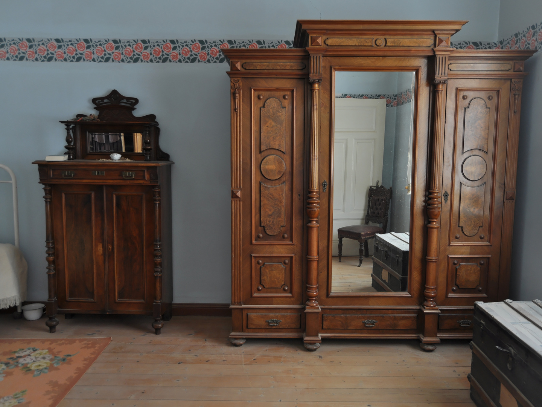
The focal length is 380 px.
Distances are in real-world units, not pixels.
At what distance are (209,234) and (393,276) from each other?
62.0 inches

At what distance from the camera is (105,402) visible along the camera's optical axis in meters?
2.18

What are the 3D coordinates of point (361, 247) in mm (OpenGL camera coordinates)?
(630, -307, -2664)

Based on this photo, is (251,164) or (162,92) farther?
(162,92)

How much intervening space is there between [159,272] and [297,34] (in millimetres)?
2082

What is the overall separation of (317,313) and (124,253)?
1.59 metres

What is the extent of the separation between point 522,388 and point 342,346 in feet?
4.15

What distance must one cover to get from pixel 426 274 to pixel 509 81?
4.75 feet

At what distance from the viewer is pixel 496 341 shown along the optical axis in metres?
1.96

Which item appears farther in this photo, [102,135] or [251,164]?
[102,135]

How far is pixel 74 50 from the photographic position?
3262 mm

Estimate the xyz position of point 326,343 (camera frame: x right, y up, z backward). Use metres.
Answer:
(0.41, -1.04, -2.87)

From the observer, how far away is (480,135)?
269 cm

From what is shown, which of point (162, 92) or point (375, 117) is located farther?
point (162, 92)

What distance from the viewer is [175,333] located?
3.07 meters

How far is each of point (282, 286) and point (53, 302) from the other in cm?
182

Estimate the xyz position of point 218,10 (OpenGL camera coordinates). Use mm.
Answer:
(-440, 1614, -3221)

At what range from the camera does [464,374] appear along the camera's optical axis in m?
2.45

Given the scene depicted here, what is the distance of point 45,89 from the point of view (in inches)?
130

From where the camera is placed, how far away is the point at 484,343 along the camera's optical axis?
206 centimetres

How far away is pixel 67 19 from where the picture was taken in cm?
324
